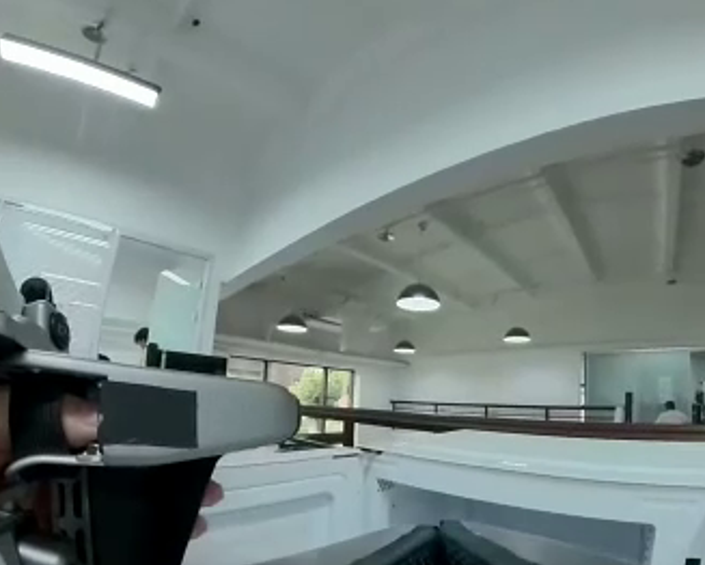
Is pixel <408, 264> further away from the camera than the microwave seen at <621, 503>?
Yep.
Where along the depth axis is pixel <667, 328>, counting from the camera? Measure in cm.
About 353.7 cm.
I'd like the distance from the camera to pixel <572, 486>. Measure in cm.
About 17.7 cm.
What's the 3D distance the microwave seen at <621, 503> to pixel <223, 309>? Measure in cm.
About 540.7 cm.
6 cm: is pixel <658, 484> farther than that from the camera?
Yep.
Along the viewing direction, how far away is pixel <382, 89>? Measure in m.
About 2.301 m.
